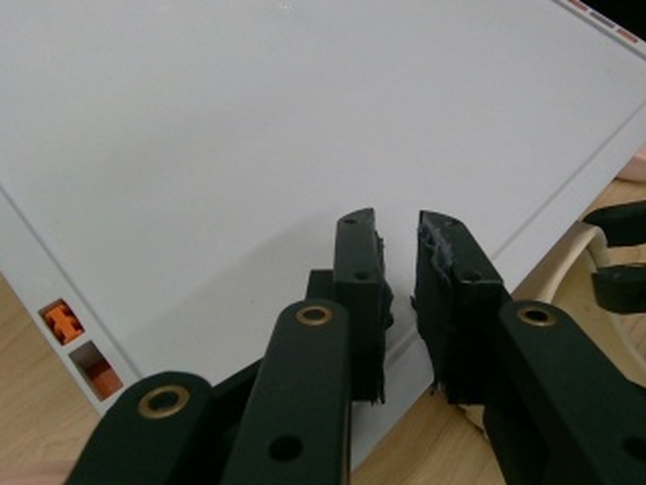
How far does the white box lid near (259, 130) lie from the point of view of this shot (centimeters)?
about 13.4 cm
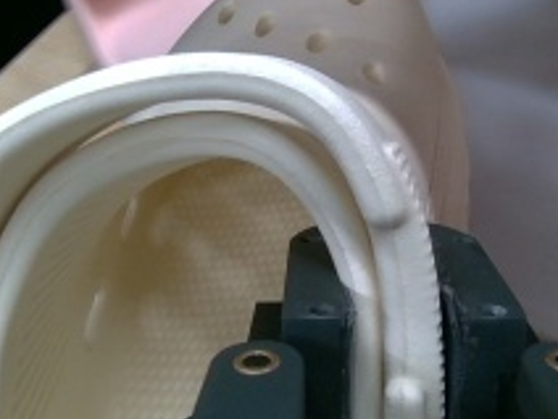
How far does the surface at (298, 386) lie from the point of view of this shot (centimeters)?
about 6.8 cm
